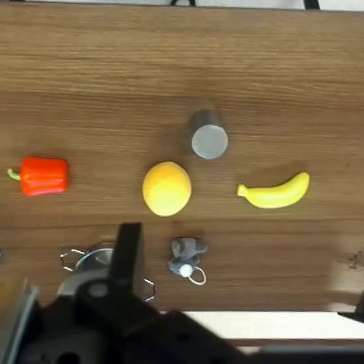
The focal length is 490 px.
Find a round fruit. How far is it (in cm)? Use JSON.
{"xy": [167, 188], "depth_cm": 62.0}
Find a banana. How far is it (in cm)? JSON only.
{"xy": [276, 193], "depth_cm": 67.1}
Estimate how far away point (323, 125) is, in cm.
64.5
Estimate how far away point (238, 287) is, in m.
0.75
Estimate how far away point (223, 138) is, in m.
0.58
